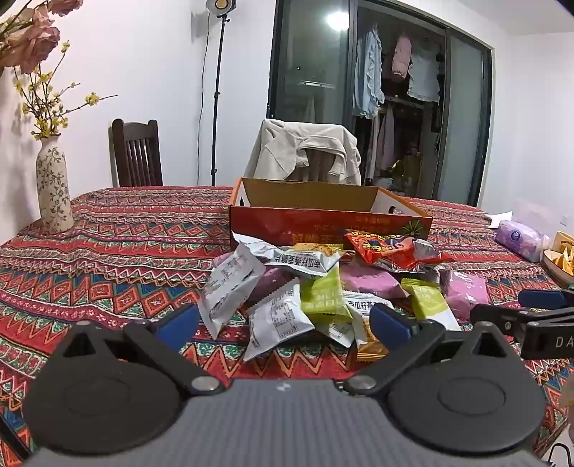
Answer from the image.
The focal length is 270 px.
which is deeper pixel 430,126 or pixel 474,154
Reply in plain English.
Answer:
Pixel 430,126, it's more distant.
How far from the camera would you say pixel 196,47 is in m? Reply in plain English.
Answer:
That's 1.46m.
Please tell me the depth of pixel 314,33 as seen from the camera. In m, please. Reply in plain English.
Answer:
Estimated at 1.75m.
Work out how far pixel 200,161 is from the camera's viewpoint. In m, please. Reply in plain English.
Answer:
Estimated at 1.81m.
